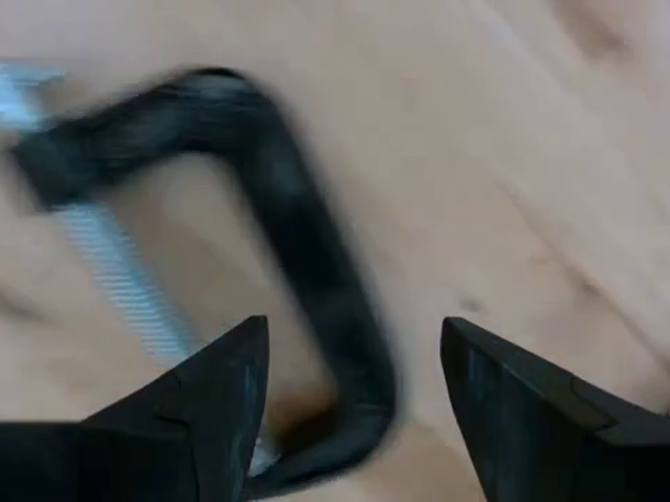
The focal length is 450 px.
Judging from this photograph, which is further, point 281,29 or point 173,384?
point 281,29

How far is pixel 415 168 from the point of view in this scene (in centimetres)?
16.3

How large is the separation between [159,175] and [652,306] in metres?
0.209

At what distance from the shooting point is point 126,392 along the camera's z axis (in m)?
0.160

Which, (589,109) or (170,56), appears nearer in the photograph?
(170,56)

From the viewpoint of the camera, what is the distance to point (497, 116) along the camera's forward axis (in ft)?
0.543

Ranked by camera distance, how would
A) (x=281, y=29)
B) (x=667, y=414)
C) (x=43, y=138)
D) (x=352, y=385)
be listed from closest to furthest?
(x=43, y=138), (x=281, y=29), (x=352, y=385), (x=667, y=414)

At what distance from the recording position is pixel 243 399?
79 millimetres

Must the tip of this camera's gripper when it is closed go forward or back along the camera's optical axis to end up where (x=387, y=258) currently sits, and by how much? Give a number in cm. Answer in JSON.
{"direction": "forward", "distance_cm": 6.0}

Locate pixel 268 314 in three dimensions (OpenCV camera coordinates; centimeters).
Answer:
(-2.5, 2.3, 16.5)

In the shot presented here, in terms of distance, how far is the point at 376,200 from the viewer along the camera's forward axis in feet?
0.535

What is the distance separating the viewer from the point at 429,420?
7.55 inches

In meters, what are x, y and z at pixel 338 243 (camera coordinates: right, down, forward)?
(0.001, -0.003, 0.156)

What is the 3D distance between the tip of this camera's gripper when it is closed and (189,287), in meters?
0.074

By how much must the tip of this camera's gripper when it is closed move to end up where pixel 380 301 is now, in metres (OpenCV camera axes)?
(0.012, 0.000, 0.064)

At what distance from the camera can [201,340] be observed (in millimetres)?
162

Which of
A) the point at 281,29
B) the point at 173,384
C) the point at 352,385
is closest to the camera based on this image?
the point at 173,384

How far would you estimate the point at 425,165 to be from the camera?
0.537ft

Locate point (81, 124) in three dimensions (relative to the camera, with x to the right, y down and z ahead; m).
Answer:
(-0.073, -0.037, 0.126)

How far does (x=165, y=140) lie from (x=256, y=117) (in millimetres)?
28

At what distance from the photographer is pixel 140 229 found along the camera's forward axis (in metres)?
0.148

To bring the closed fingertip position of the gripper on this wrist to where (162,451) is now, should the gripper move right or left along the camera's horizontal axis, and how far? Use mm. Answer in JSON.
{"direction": "left", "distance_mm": 24}

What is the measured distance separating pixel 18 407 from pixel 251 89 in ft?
0.451

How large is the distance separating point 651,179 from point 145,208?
194 mm

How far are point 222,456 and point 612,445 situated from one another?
0.175ft

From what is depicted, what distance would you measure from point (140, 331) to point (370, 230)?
90 mm

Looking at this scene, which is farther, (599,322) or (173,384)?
(599,322)
